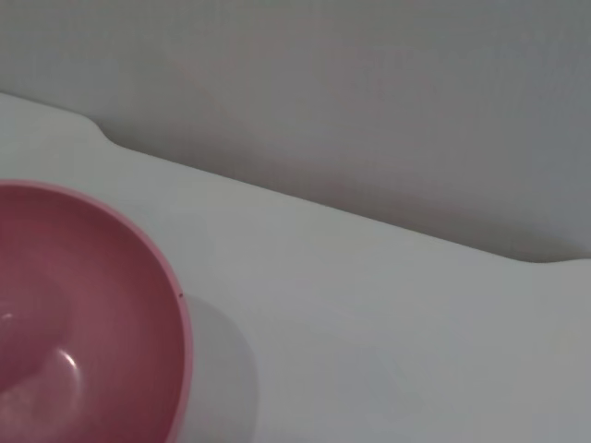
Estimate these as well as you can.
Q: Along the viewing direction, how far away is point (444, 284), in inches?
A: ~14.5 in
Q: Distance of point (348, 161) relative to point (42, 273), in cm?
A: ~21.3 cm
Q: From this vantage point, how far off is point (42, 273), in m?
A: ~0.292 m
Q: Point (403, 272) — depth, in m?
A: ~0.374 m
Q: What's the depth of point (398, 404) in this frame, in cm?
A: ~30.4 cm
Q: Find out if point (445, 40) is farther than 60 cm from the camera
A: nope
